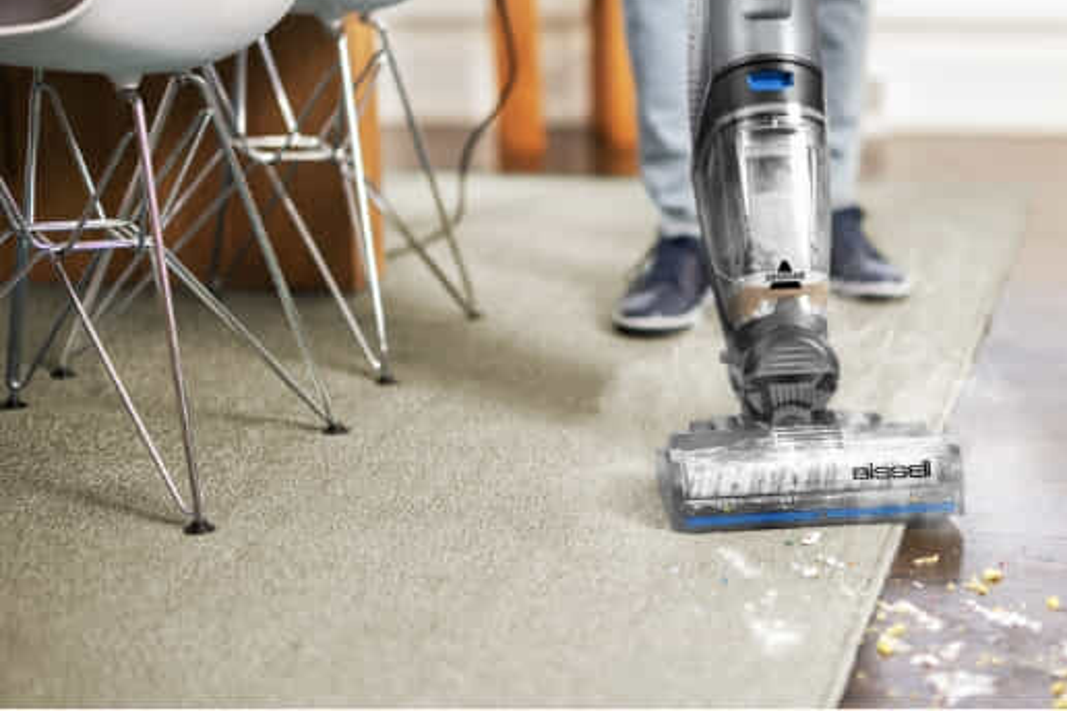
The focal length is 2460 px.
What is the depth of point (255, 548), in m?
2.200
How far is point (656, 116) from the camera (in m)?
2.763
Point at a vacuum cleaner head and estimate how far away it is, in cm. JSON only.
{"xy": [809, 474], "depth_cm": 221.7}
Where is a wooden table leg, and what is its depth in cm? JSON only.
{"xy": [611, 71], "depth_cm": 415.6}
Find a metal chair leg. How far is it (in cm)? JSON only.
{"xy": [166, 306], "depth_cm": 223.6}
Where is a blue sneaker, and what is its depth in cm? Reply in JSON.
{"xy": [664, 288], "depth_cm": 276.5}
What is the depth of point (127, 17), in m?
2.189
